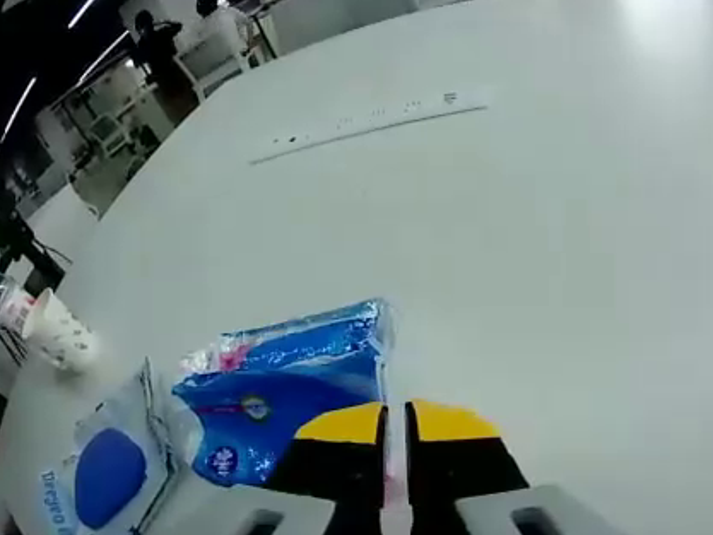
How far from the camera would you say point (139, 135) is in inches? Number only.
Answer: 143.4
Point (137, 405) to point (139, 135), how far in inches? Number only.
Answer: 179.6
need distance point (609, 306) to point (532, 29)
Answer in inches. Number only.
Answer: 19.4
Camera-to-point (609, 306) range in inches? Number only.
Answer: 6.0
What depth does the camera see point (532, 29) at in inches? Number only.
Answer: 16.6
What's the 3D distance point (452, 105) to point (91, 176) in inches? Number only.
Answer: 204.8
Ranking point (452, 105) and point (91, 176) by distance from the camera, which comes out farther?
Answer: point (91, 176)
